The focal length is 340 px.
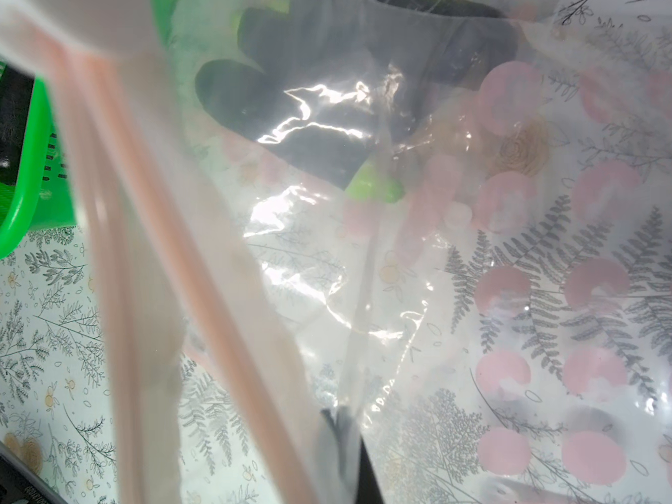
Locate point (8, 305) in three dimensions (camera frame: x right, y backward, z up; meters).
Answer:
(-0.379, -0.389, -0.057)

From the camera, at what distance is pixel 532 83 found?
0.626ft

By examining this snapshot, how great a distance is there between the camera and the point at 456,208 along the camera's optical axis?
0.21 metres

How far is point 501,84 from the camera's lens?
19.7 cm

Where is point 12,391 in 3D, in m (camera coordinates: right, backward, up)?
(-0.363, -0.381, -0.145)

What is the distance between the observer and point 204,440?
27.7 cm

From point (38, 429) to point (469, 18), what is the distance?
1.724ft

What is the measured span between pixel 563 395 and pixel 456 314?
6.4 centimetres

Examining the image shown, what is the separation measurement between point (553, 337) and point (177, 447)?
0.29 m

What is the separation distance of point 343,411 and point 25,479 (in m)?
0.38

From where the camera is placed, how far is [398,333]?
21.8 centimetres

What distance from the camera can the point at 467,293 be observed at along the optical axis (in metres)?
0.20

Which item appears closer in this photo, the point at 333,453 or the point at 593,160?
the point at 333,453

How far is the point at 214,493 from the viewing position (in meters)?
0.27

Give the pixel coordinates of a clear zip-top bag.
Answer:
(445, 269)

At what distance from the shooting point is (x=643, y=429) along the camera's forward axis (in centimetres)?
17.3

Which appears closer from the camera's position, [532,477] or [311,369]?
[532,477]

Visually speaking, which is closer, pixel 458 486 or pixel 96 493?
pixel 458 486
